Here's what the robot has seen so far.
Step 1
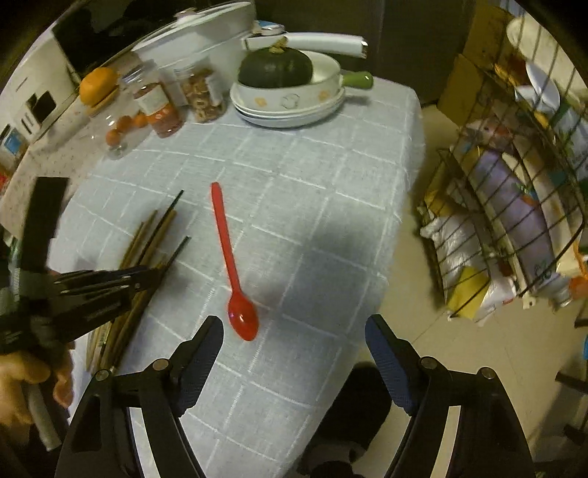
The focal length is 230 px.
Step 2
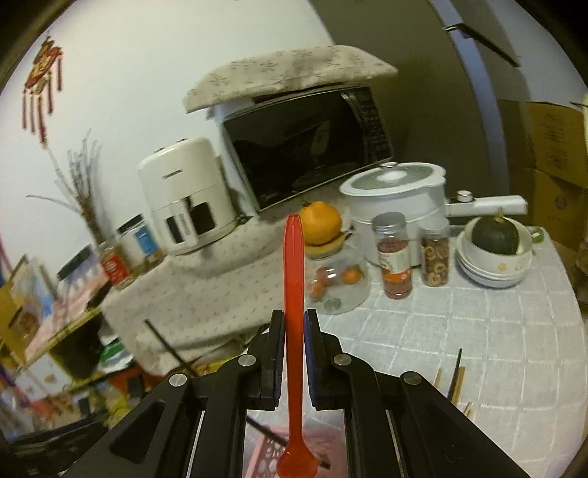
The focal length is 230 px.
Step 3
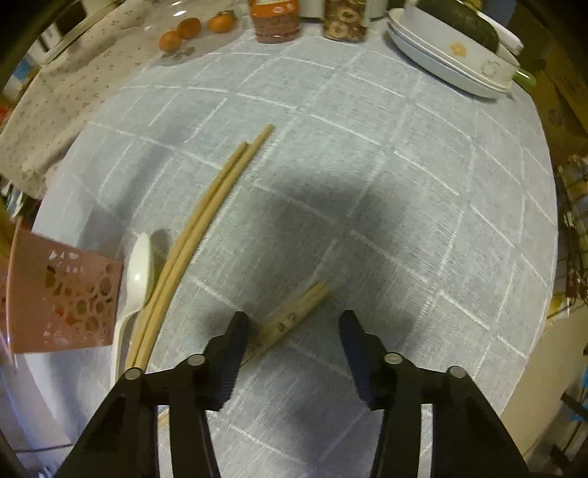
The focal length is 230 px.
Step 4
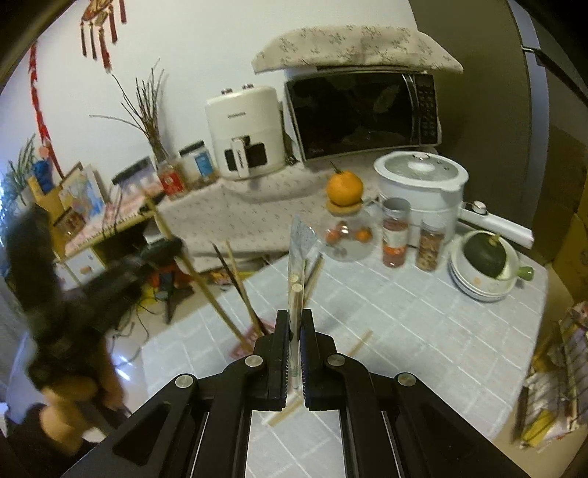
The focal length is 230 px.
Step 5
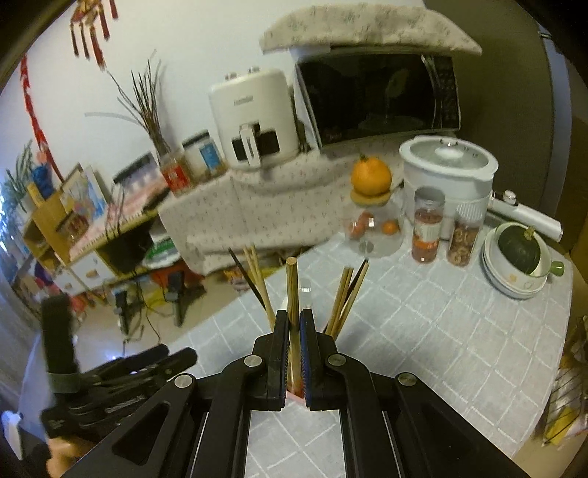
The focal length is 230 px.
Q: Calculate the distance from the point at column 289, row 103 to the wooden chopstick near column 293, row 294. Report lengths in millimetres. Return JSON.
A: {"answer_mm": 630}
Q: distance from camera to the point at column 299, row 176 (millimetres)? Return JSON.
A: {"answer_mm": 619}
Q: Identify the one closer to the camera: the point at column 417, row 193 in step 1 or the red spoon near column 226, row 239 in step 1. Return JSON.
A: {"answer": "red spoon near column 226, row 239 in step 1"}
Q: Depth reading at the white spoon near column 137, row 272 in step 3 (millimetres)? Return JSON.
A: {"answer_mm": 123}
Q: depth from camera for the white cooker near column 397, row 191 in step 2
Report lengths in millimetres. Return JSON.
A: {"answer_mm": 344}
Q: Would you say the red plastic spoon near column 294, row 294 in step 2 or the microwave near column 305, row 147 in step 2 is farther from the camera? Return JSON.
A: {"answer": "microwave"}
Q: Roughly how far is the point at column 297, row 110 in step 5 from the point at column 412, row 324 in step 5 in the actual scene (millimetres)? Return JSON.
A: {"answer_mm": 614}
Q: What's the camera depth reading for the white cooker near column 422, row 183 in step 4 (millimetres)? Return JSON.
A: {"answer_mm": 383}
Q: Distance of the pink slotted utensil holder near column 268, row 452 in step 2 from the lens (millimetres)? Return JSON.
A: {"answer_mm": 151}
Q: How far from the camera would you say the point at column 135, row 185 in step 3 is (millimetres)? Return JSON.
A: {"answer_mm": 147}
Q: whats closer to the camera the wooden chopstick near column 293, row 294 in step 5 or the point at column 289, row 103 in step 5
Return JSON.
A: {"answer": "wooden chopstick near column 293, row 294 in step 5"}
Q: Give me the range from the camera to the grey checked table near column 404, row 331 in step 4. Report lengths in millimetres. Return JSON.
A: {"answer_mm": 359}
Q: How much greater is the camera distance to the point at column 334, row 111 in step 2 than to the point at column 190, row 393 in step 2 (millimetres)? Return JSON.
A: {"answer_mm": 432}
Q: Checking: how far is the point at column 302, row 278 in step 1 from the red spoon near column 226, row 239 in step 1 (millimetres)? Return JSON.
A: {"answer_mm": 92}
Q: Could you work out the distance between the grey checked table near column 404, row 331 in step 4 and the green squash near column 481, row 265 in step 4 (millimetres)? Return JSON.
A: {"answer_mm": 195}
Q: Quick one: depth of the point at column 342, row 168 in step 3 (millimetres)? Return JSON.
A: {"answer_mm": 137}
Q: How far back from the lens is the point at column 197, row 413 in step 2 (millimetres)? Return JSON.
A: {"answer_mm": 65}
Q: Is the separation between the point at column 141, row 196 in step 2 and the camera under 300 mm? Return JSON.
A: {"answer": false}
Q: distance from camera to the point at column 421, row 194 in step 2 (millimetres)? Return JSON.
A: {"answer_mm": 341}
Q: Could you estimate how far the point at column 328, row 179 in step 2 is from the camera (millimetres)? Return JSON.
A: {"answer_mm": 563}
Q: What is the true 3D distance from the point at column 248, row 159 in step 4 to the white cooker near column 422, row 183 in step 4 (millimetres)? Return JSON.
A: {"answer_mm": 486}
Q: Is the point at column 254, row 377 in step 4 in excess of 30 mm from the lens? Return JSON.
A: {"answer": true}
